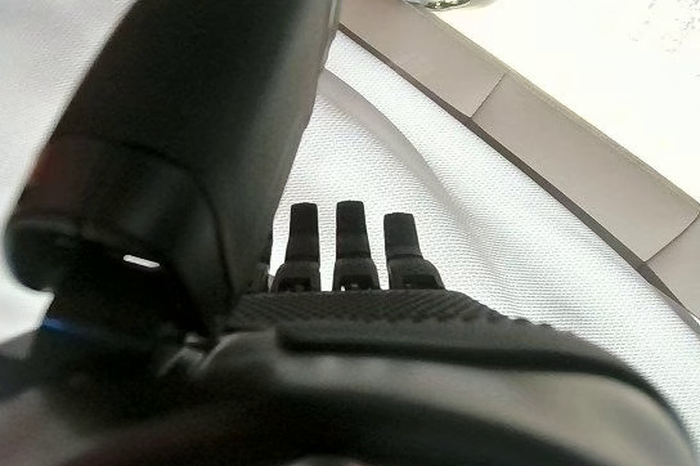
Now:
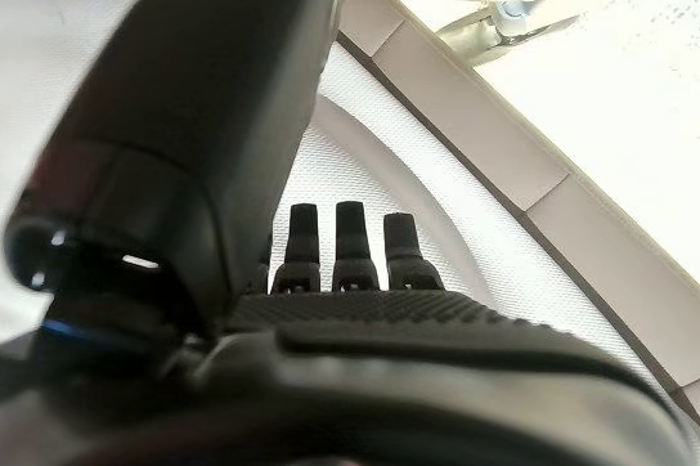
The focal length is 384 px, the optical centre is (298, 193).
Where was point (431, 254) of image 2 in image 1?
[373, 161]
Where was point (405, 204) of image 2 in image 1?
[343, 118]
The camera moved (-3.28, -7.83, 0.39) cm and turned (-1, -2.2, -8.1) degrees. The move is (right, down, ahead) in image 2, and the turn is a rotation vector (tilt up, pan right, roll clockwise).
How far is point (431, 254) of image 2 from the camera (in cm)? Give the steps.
Match in image 1: (373, 161)
Lens distortion: small
Without the rotation = (373, 161) rotated by (1, 2.2, 8.1) degrees = (393, 166)
Parallax in y = 166 - 254 = -88 px
Pixels from centre = 166 - 193 = -27 px
Depth = (focal length * move down - pixels from centre * move ahead) / parallax = (384 * (-7.83) - (-27) * 0.39) / (-88) = (-3006.72 - (-10.53)) / (-88) = -2996.19 / (-88) = 34.0 cm
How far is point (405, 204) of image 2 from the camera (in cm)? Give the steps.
Match in image 1: (343, 118)
Lens distortion: small
Without the rotation = (343, 118) rotated by (1, 2.2, 8.1) degrees = (369, 119)
Parallax in y = 119 - 204 = -85 px
Pixels from centre = 119 - 193 = -74 px
Depth = (focal length * move down - pixels from centre * move ahead) / parallax = (384 * (-7.83) - (-74) * 0.39) / (-85) = (-3006.72 - (-28.86)) / (-85) = -2977.86 / (-85) = 35.0 cm
